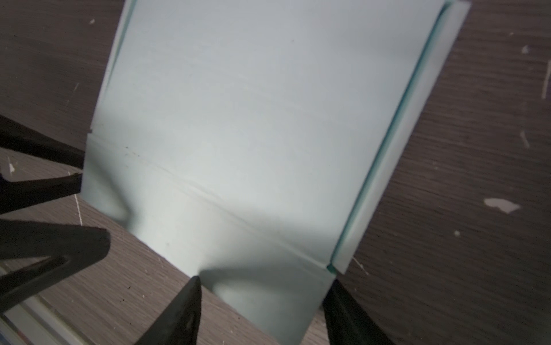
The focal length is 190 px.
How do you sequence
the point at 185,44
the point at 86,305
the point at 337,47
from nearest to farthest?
the point at 337,47 < the point at 185,44 < the point at 86,305

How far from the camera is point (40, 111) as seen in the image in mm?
199

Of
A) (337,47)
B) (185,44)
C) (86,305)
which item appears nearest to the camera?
(337,47)

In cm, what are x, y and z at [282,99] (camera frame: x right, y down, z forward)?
(0.8, -2.9, 8.1)

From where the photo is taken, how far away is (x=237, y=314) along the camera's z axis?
0.434 ft

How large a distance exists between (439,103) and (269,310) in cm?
12.7

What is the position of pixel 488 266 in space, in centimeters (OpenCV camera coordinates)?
(11.0, 4.2, 9.4)

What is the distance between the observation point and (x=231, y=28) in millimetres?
88

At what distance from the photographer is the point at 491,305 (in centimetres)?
9.3

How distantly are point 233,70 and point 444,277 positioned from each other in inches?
5.60

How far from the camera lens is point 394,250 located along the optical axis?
10.5cm

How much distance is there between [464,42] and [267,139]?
112 millimetres

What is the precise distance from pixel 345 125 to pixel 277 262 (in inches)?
2.30

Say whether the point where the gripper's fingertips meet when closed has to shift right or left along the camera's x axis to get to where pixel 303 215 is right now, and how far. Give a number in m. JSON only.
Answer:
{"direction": "right", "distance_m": 0.017}

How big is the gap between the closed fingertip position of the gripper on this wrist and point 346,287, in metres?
0.054

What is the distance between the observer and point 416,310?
102 mm

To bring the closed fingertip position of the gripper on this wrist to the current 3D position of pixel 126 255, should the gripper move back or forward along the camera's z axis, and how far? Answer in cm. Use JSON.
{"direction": "forward", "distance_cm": 6.9}

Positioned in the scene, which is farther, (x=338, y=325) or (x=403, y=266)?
(x=403, y=266)

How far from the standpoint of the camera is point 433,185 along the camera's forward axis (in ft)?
0.329

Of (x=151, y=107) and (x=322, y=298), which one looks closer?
(x=322, y=298)

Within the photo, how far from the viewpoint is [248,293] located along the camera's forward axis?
86 millimetres

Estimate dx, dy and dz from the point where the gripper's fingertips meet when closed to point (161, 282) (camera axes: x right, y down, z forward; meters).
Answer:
(-0.079, 0.029, 0.058)

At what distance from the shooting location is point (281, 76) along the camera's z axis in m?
0.081

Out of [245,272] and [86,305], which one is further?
[86,305]

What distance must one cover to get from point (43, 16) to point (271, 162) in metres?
0.297

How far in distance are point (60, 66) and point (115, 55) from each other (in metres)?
0.147

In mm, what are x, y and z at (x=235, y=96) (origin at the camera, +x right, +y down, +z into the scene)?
(-13, -33, 87)
